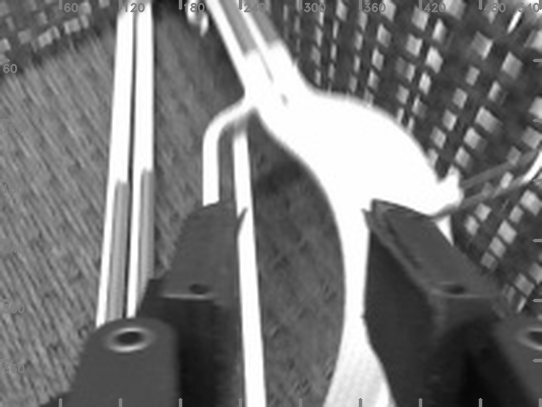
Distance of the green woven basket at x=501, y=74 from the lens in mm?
around 172 millimetres
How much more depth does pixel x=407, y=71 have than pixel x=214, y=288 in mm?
around 131 millimetres
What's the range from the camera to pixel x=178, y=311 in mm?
around 74 millimetres
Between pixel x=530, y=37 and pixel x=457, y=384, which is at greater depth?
pixel x=530, y=37
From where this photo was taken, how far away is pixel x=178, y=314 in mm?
around 74 millimetres
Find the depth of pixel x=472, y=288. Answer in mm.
around 79 millimetres
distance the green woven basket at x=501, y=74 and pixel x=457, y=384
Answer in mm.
around 121 millimetres
